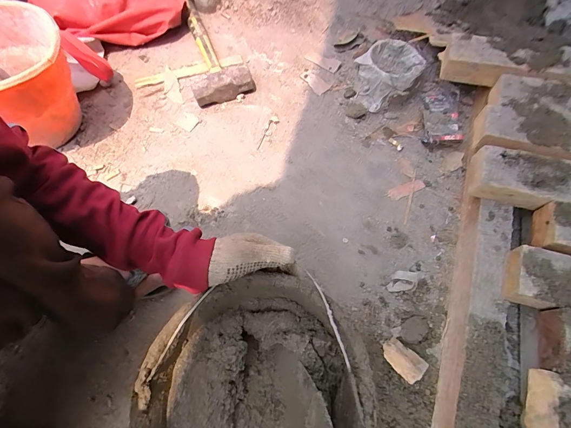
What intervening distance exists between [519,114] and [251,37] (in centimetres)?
57.6

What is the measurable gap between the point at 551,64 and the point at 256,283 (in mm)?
648

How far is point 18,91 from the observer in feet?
1.595

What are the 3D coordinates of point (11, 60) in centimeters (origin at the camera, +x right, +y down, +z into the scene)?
(-52.6, -29.5, 59.9)

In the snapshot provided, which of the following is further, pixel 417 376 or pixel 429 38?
pixel 429 38

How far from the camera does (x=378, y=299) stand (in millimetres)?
491

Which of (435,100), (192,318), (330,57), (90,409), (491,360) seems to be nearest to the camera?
(192,318)

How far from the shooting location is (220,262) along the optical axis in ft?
1.051

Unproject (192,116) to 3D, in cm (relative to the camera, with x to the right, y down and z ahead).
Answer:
(-19.3, -20.3, 64.7)

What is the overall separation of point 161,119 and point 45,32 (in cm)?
22.9

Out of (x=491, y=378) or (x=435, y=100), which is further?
(x=435, y=100)

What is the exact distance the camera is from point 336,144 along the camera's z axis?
2.047 ft

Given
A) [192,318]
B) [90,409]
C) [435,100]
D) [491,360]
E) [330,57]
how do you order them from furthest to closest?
[330,57], [435,100], [90,409], [491,360], [192,318]

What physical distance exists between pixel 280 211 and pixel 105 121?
0.424 meters

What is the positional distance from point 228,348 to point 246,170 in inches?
13.43

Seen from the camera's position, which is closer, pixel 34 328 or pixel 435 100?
pixel 34 328

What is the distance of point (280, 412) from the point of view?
1.151ft

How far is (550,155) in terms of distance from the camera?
1.536ft

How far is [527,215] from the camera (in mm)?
537

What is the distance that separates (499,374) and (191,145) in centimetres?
61.0

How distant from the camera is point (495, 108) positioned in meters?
0.508

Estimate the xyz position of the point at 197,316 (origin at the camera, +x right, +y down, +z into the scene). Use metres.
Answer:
(-0.100, 0.116, 0.353)

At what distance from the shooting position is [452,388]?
1.311 ft
